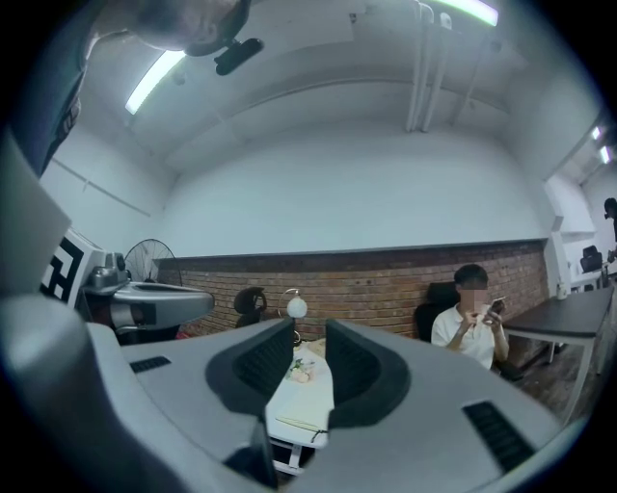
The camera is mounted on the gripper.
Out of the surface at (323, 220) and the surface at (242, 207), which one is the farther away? The surface at (242, 207).
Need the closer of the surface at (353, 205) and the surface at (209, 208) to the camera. The surface at (353, 205).
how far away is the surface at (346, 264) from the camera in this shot 1.10 m.
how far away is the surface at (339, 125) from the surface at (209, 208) 1.86 m.
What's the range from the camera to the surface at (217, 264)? 1.42 m.
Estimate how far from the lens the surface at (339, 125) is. 1.42 m.
